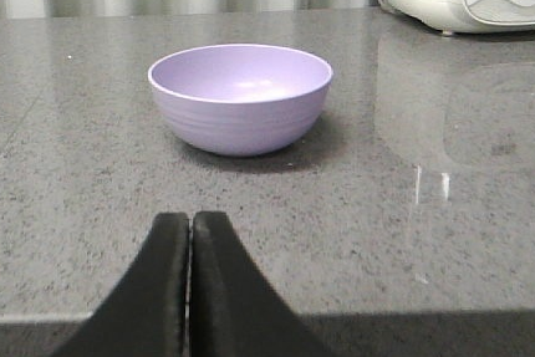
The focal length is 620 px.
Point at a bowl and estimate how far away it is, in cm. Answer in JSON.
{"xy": [219, 85], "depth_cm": 50.7}
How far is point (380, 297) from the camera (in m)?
0.301
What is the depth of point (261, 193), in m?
0.396
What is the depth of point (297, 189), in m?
0.400
